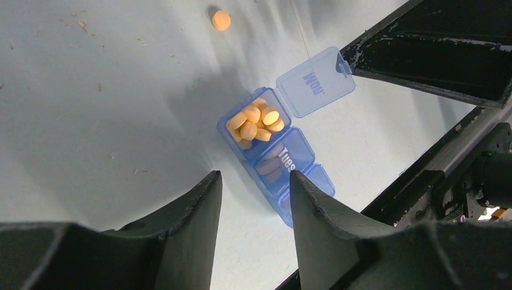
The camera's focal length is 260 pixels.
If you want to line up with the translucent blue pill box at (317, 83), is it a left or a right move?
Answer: right
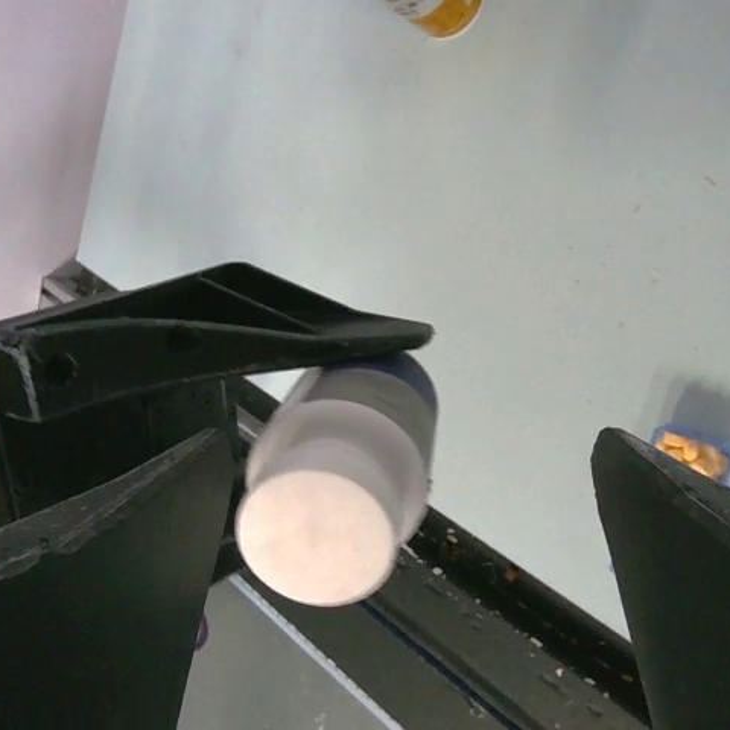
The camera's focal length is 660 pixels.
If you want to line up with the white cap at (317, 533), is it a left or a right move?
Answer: left
